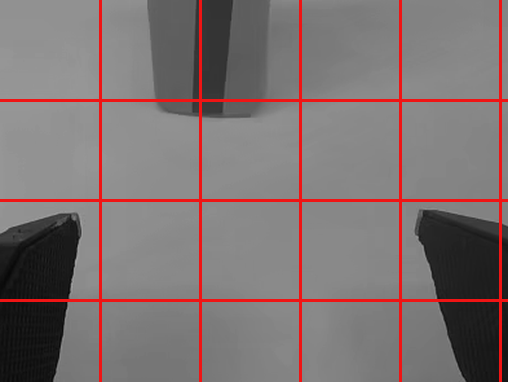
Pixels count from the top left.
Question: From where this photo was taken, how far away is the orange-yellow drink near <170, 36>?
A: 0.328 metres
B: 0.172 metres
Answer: B

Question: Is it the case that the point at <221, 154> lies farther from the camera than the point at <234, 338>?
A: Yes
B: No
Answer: A

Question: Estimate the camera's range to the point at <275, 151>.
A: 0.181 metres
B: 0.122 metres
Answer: A

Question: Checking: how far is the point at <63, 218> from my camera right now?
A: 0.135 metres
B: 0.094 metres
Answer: B

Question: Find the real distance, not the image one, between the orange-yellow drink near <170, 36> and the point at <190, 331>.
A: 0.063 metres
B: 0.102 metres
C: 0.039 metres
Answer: B

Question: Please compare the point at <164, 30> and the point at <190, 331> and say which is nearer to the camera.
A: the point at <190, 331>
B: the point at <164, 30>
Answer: A

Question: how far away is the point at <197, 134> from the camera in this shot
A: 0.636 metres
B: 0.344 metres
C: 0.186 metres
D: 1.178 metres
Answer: C

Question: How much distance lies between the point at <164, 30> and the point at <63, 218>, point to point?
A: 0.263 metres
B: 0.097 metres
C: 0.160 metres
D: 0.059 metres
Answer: B

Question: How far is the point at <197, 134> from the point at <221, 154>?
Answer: 0.014 metres.

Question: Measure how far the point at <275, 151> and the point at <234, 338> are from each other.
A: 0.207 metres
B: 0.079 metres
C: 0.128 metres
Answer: B

